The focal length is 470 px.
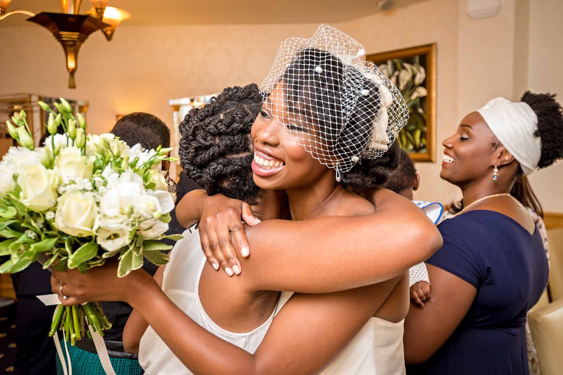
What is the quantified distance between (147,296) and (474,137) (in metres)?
1.75

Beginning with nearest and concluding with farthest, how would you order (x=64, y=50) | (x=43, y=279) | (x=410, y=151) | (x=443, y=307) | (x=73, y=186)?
1. (x=73, y=186)
2. (x=443, y=307)
3. (x=43, y=279)
4. (x=64, y=50)
5. (x=410, y=151)

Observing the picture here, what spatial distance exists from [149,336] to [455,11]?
5764mm

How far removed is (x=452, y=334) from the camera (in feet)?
5.86

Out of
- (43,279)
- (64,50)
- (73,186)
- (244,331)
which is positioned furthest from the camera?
(64,50)

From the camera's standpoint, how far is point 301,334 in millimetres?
1101

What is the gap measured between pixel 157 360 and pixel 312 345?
495 mm

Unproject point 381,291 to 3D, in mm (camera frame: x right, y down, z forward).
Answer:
(248, 259, 1174)

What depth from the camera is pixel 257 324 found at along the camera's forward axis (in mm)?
1215

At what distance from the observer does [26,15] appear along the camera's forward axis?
6559 mm

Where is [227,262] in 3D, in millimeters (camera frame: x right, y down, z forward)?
(-132, 182, 1157)

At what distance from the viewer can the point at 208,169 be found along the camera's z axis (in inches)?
52.7

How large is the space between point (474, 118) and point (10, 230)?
2.03 metres

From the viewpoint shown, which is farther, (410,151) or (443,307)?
(410,151)

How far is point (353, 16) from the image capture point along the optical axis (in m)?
6.90

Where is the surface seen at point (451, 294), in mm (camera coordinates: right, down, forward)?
(596, 376, 1661)

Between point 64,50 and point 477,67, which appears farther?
point 477,67

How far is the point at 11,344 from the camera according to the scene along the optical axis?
4660 millimetres

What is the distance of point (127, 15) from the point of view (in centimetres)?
417

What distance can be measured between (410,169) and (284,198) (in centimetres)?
141

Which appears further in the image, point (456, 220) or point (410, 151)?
point (410, 151)

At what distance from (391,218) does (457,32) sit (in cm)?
557

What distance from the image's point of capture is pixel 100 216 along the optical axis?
3.29 ft
